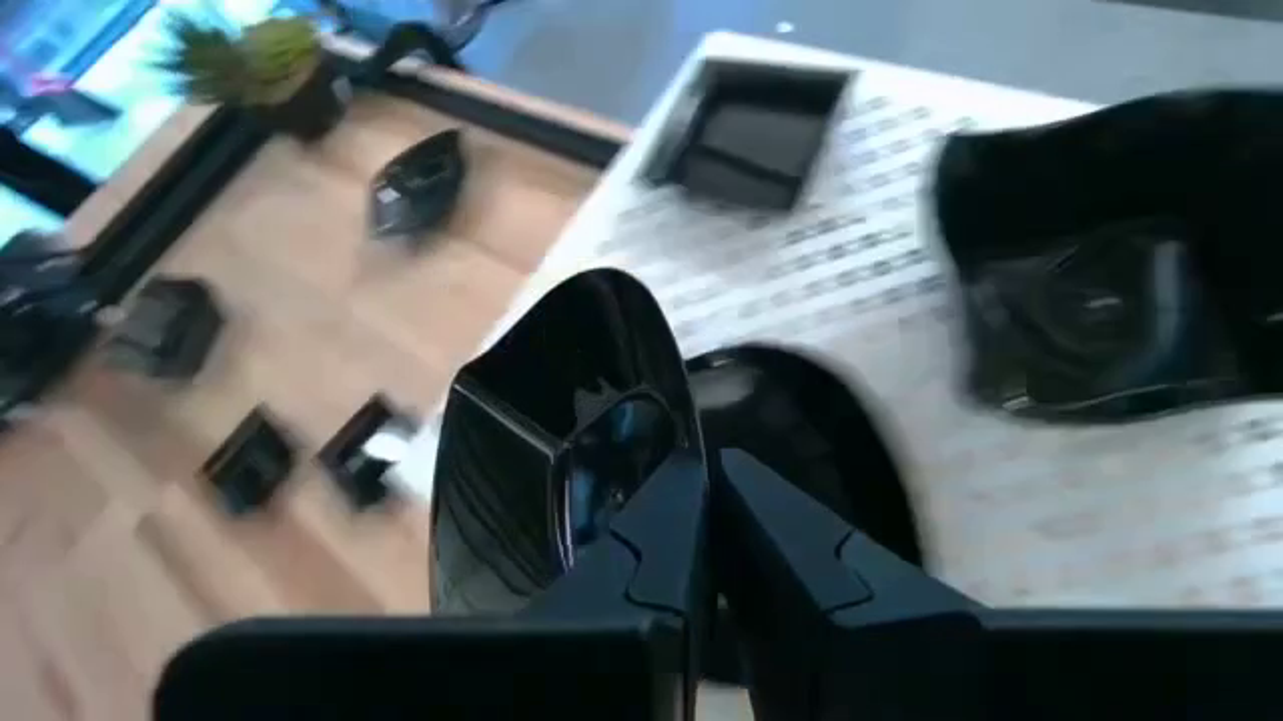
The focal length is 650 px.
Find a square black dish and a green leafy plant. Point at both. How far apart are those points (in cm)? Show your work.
Square black dish: pixel (750, 119), depth ≈ 24.3 cm
Green leafy plant: pixel (243, 67), depth ≈ 55.2 cm
Difference across the image ≈ 42.2 cm
Depth difference = 55.2 - 24.3 = 30.9 cm
Total distance = sqrt(difference across the image^2 + depth difference^2) = sqrt(42.2^2 + 30.9^2) = 52.3 cm
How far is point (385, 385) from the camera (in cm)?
45.7
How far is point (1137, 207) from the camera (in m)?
0.166
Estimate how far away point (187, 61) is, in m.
0.537
